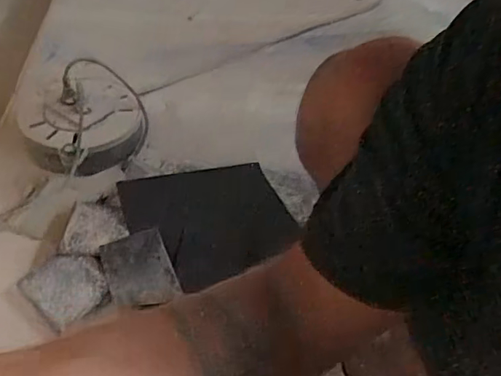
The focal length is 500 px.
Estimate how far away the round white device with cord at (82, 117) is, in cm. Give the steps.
Edge pixels: (17, 117), (147, 117)
Physical size: about 25.7 cm
Size in the image = 147 - 17 = 130 px
Distance = focal length * physical size / size in the image = 500 * 25.7 / 130 = 98.8 cm
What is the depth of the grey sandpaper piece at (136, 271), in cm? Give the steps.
Edge pixels: (127, 236), (153, 305)
Physical size: about 11.6 cm
Size in the image = sqrt((153 - 127)^2 + (305 - 236)^2) = 74 px
Distance = focal length * physical size / size in the image = 500 * 11.6 / 74 = 78.4 cm
